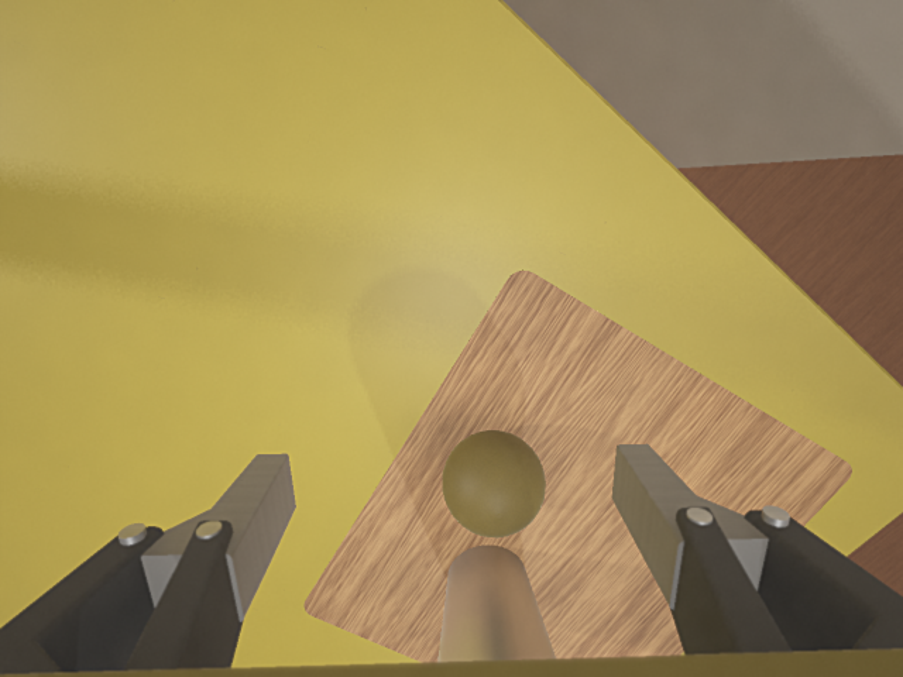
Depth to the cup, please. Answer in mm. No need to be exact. 261 mm
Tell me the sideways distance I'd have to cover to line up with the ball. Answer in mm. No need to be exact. Right by 22 mm
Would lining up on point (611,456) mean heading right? Yes
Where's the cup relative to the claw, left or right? Right
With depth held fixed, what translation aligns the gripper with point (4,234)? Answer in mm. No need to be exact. Left by 230 mm, up by 49 mm
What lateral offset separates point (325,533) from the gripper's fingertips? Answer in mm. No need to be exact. Left by 80 mm
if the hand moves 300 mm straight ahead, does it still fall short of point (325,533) No
